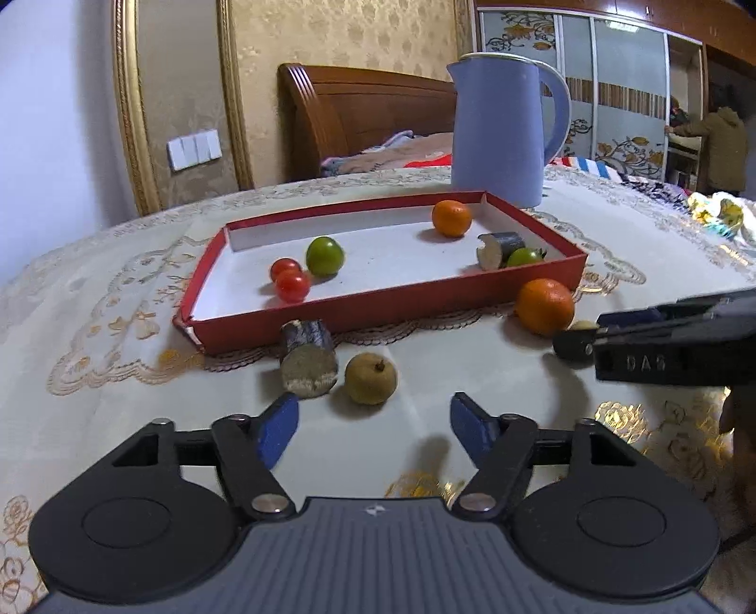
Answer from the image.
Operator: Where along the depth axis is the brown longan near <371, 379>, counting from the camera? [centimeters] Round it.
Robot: Roughly 18cm.
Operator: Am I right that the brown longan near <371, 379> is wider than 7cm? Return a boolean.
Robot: False
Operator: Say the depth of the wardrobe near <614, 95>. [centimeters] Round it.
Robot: Roughly 226cm.
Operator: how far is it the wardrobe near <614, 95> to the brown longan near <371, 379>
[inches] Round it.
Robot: Roughly 146in.
